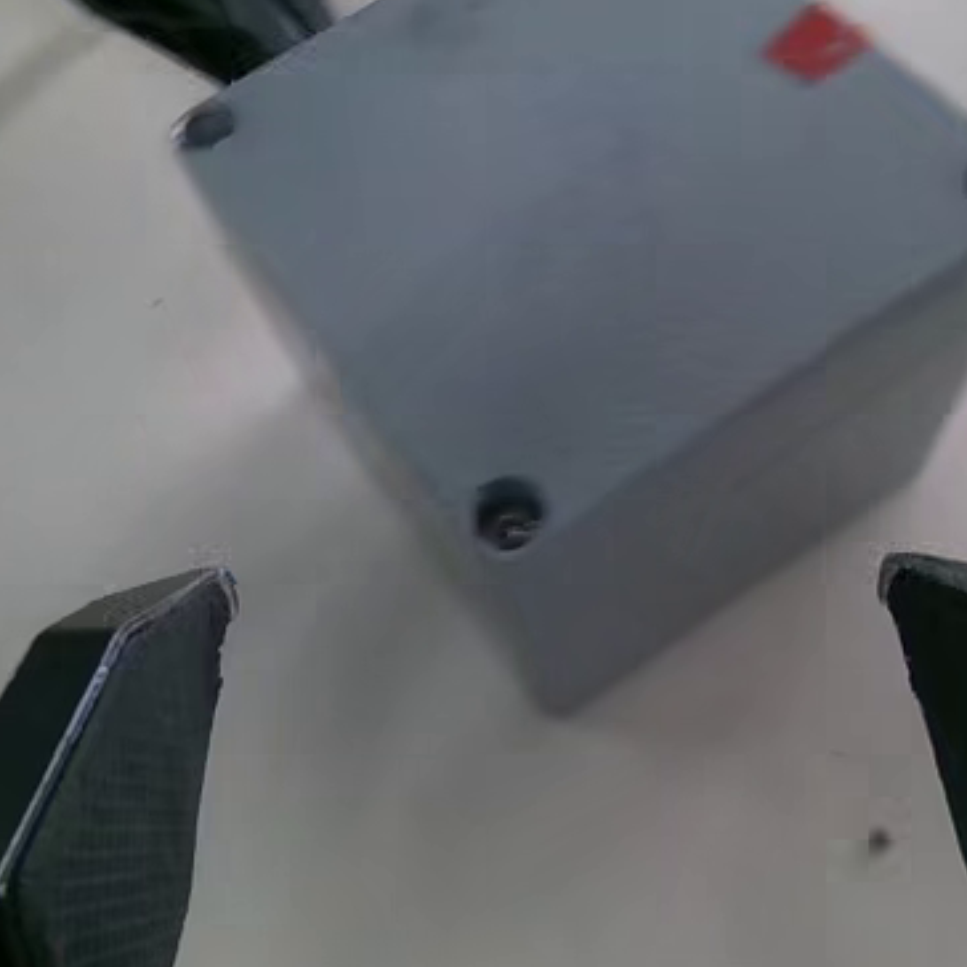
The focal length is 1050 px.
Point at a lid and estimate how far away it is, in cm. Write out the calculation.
Location: (569, 224)
Edges: (322, 352), (840, 24)
Apparent size = √((840 - 322)² + (352 - 24)²) = 613 px
Physical size ≈ 7.3 cm
Distance = focal length · physical size / apparent size = 1050 · 7.3 / 613 = 12.5 cm
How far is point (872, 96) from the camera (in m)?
0.117
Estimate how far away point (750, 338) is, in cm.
10.7
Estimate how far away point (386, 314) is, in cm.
11.7
